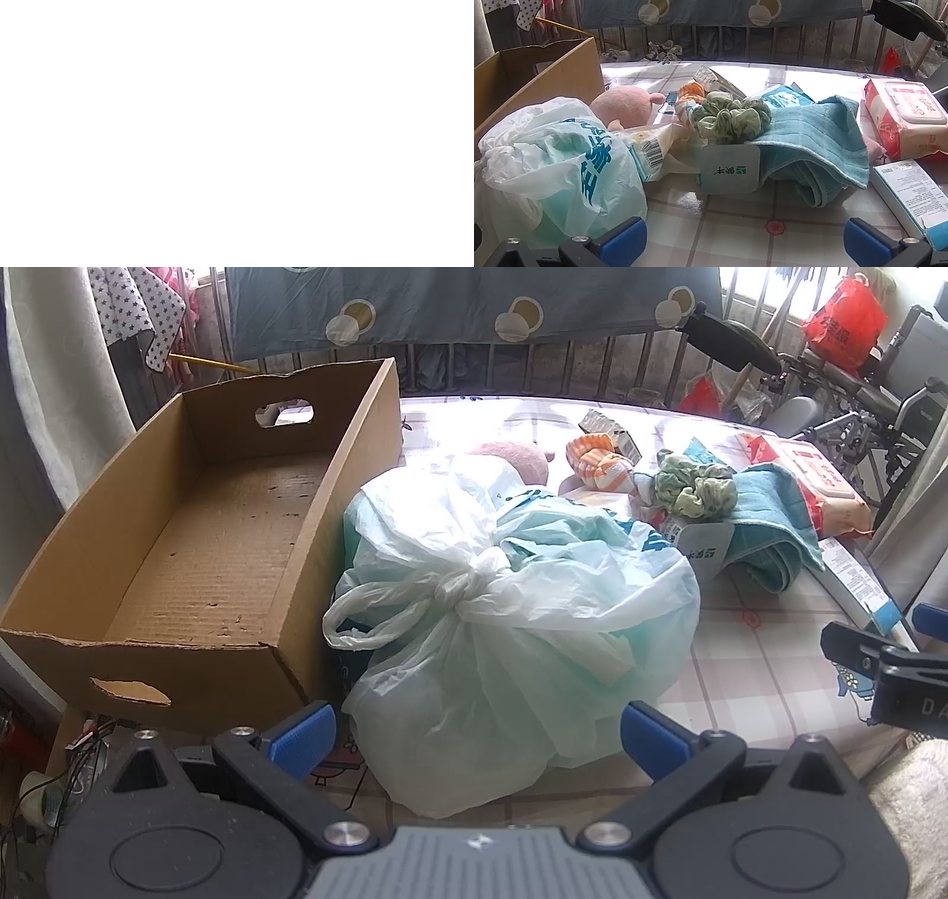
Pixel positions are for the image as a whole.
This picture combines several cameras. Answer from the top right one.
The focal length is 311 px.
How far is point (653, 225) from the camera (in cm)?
30.7
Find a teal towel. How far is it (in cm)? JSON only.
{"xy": [818, 148], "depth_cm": 31.4}
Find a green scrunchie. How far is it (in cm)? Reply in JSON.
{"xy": [734, 119], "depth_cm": 31.9}
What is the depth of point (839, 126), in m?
0.357
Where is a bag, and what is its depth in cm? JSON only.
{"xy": [562, 169], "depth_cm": 19.1}
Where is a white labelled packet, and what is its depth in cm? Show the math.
Position in the image: (729, 169)
Opposite edges: (699, 169), (759, 169)
Size in the image = 759 - 699 = 60 px
True size ~ 6.4 cm
Depth = focal length * true size / size in the image = 311 * 6.4 / 60 = 33.2 cm
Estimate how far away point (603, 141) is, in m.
0.240
